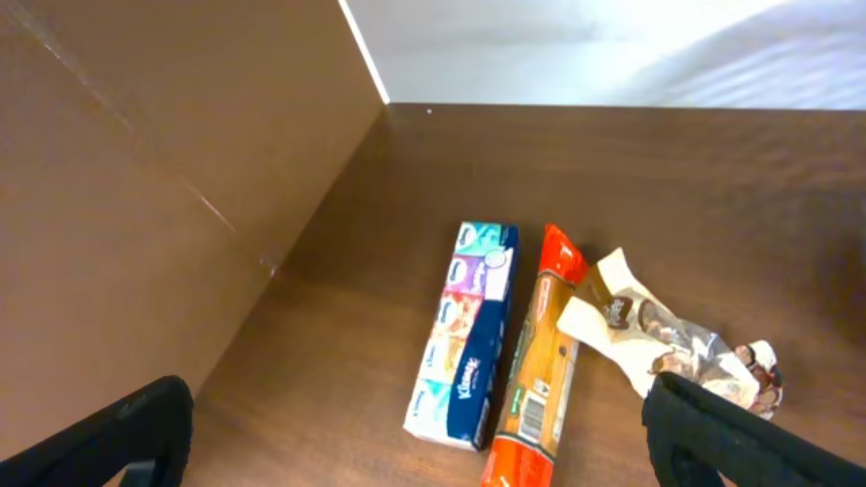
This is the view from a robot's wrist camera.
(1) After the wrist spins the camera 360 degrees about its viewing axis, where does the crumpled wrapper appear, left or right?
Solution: right
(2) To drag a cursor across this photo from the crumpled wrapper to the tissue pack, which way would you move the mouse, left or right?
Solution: left
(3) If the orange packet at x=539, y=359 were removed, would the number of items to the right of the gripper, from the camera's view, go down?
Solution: yes
